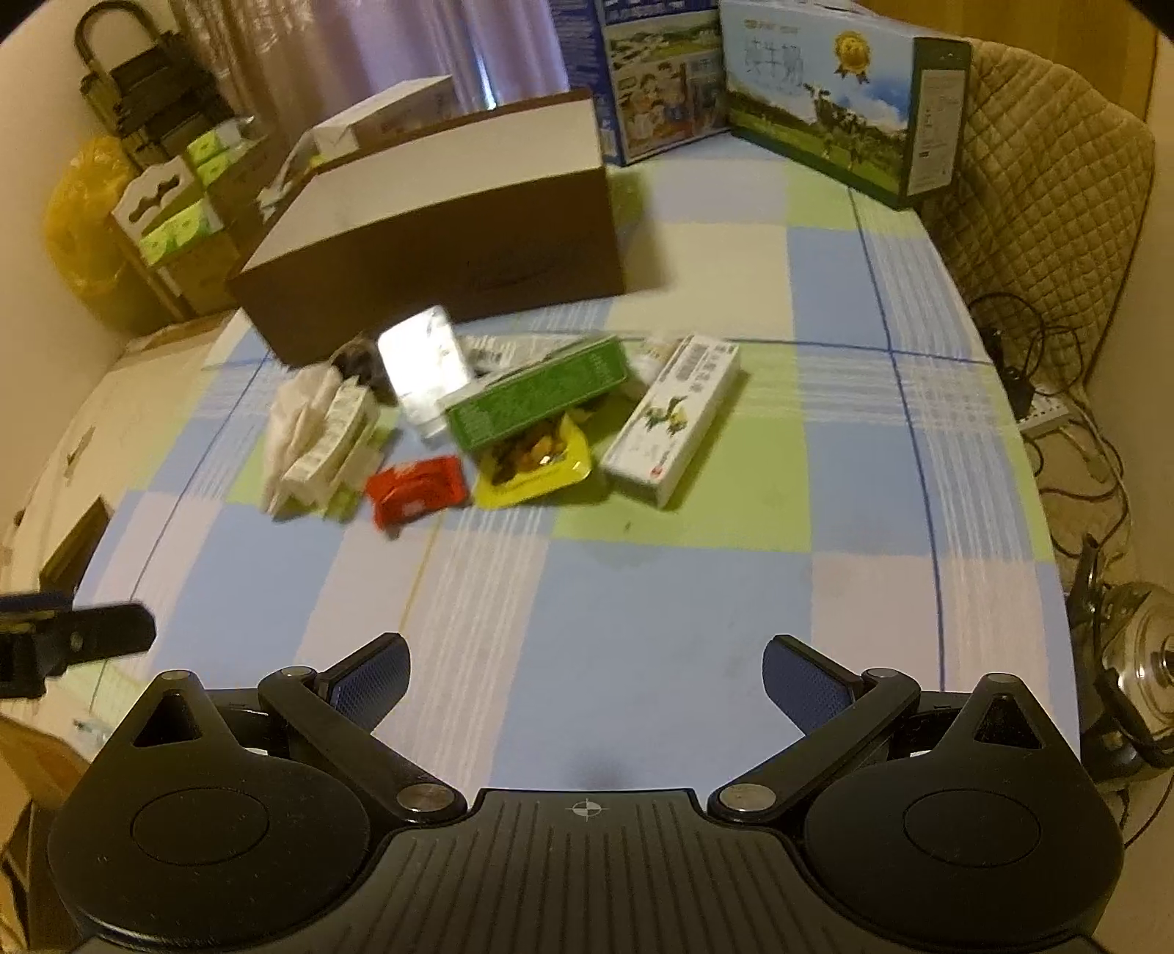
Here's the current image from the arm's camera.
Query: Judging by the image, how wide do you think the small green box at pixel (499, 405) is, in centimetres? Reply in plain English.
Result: Edge to edge, the small green box at pixel (499, 405) spans 3.3 centimetres.
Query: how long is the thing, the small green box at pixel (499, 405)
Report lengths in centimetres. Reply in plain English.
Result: End to end, the small green box at pixel (499, 405) spans about 11.3 centimetres.
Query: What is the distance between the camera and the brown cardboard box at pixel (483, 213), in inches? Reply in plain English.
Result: In camera coordinates, the brown cardboard box at pixel (483, 213) has a depth of 14.0 inches.
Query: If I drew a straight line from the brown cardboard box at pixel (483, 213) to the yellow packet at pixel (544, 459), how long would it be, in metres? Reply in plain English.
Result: The actual distance between the brown cardboard box at pixel (483, 213) and the yellow packet at pixel (544, 459) is close to 0.195 metres.
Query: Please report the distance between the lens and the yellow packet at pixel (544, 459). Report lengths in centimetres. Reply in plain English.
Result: The z-distance from the camera to the yellow packet at pixel (544, 459) is 32.4 centimetres.
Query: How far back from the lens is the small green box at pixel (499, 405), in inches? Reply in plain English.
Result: Along the camera's viewing axis, the small green box at pixel (499, 405) is 12.2 inches out.
